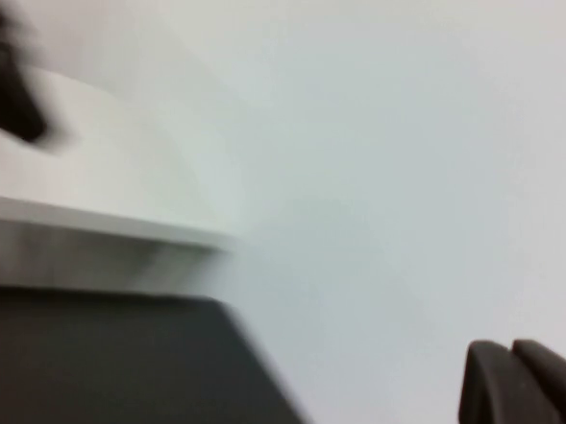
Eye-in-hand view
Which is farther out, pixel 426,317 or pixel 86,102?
Pixel 86,102, I'd say.
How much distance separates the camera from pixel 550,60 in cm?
Roughly 61.9 cm.
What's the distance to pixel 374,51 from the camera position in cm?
Roughly 78.9 cm from the viewpoint.
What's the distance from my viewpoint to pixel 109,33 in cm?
Close to 124.7 cm.
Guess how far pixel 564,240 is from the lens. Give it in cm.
I'd estimate 58.4 cm.
